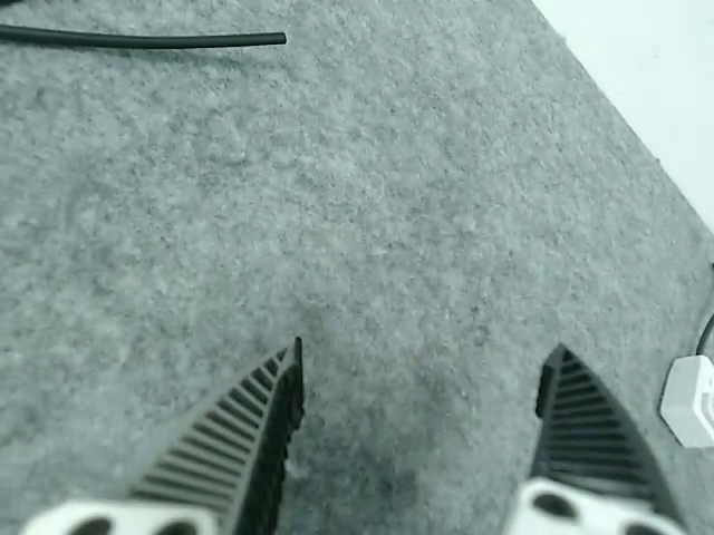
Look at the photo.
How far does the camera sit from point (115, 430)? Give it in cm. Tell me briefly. The distance between the lens and point (115, 430) is 12.1 cm.
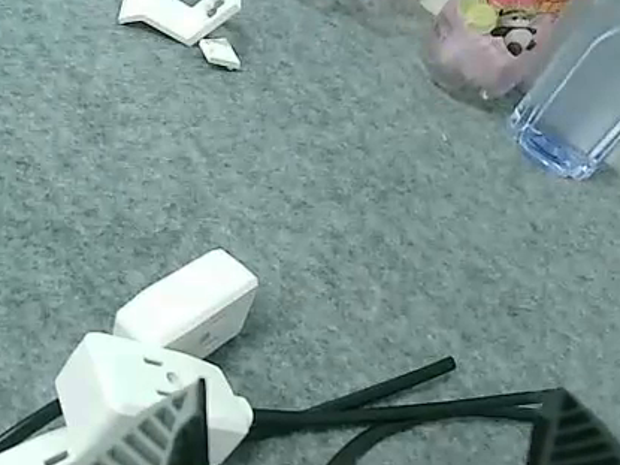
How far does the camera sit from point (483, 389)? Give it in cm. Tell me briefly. The distance between the lens and point (483, 389) is 23.4 cm.
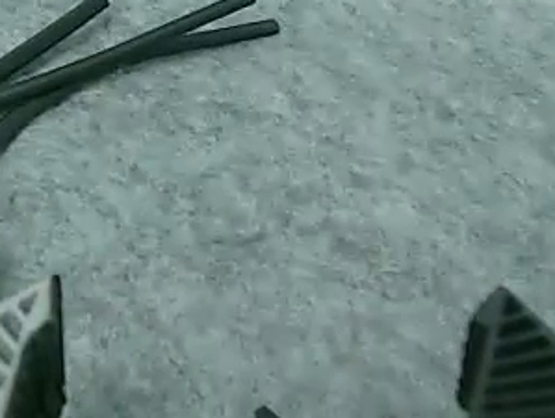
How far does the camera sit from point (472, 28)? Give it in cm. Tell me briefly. The distance between the lens and point (472, 28) is 25.3 cm.
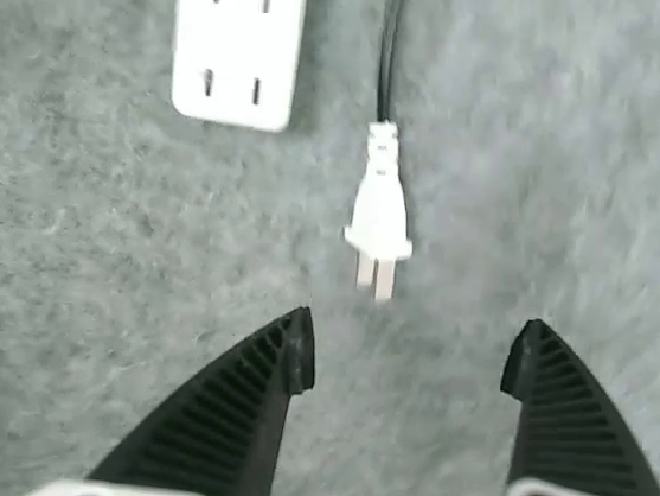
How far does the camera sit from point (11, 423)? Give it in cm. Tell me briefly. The distance between the lens and point (11, 423) is 19.6 cm.
